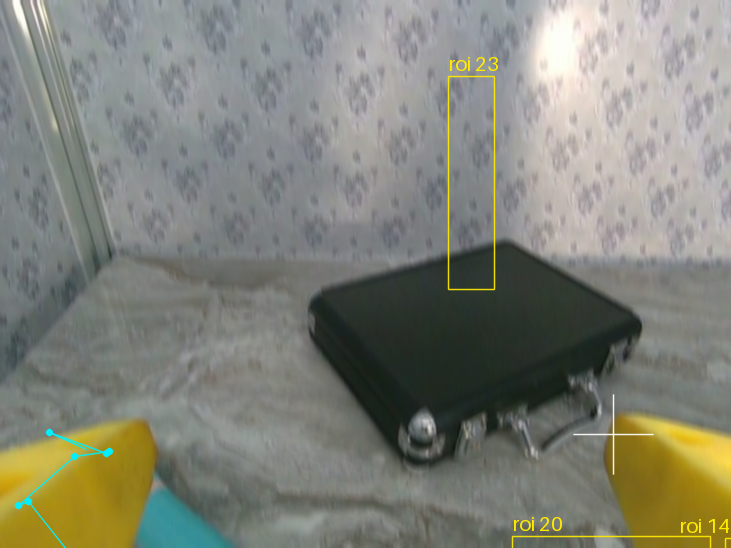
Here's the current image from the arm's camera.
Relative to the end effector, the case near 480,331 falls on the right.
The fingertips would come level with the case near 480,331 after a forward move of 296 millimeters.
